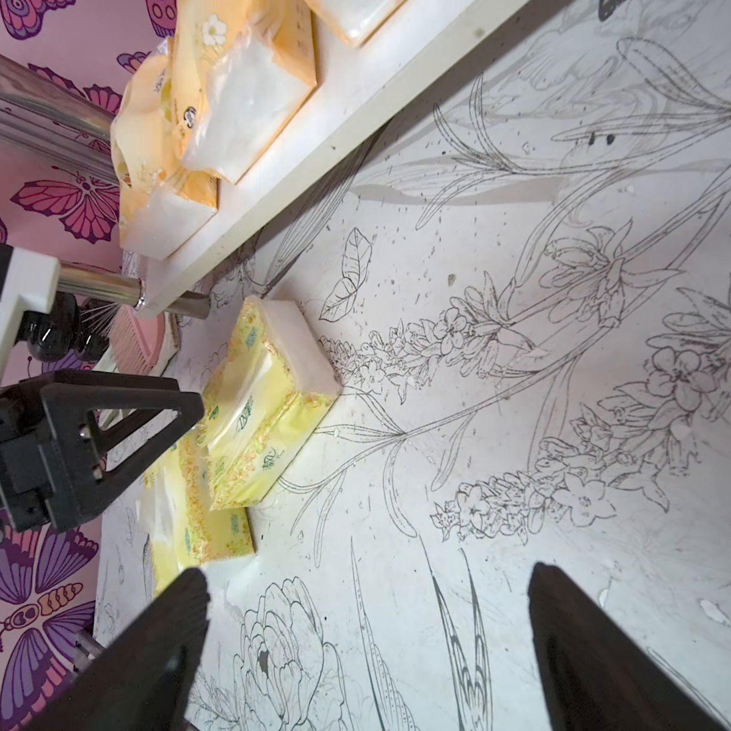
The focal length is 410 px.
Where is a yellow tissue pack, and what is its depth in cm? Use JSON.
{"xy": [270, 393], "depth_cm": 27.1}
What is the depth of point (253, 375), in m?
0.291
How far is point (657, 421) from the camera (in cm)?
15.4
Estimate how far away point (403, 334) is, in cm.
24.7
